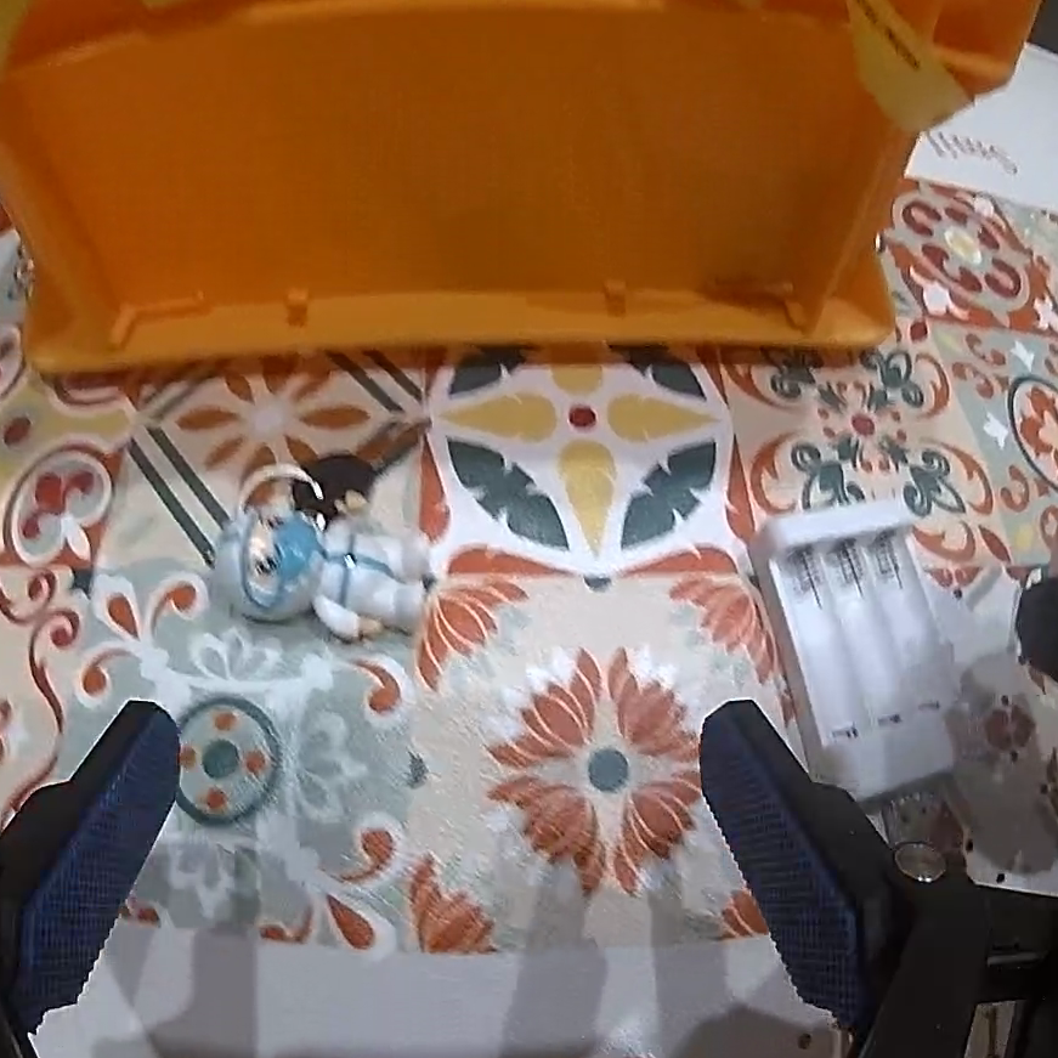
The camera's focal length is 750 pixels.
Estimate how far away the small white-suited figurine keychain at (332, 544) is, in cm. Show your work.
Real size ~ 4.9 cm
Edges: (229, 521), (426, 566)
Size in the image = sqrt((426 - 229)**2 + (566 - 521)**2) = 202 px
Distance = focal length * real size / size in the image = 750 * 4.9 / 202 = 18.2 cm
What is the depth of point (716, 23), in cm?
12.6
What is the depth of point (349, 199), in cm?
18.4
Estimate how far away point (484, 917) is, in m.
0.150
